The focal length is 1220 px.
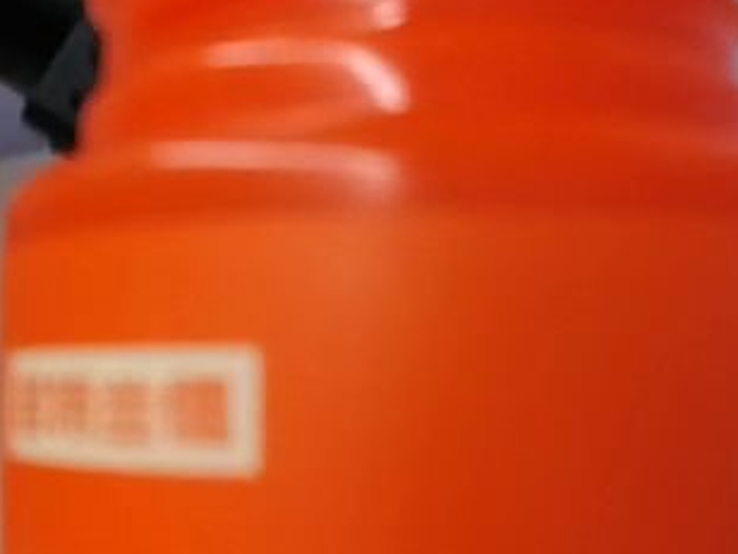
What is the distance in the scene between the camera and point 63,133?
253 mm

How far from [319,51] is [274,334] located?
14 millimetres

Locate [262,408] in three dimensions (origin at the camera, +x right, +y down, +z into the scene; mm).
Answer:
(-4, 5, 51)

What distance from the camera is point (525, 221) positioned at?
0.168ft

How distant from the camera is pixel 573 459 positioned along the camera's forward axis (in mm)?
50

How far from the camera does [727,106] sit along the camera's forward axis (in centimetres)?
6.2

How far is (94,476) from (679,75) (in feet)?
0.11

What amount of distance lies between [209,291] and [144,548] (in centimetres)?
1.2

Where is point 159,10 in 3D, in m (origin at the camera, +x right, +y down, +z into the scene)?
(-0.011, -0.014, 0.064)

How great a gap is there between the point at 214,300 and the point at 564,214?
1.5 centimetres

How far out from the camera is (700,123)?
6.0 centimetres

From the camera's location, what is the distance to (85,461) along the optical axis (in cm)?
5.5

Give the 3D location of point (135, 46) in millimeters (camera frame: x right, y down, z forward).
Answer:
(-13, -13, 66)

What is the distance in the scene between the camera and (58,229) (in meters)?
0.06

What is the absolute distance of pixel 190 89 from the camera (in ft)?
0.20

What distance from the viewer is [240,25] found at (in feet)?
0.20
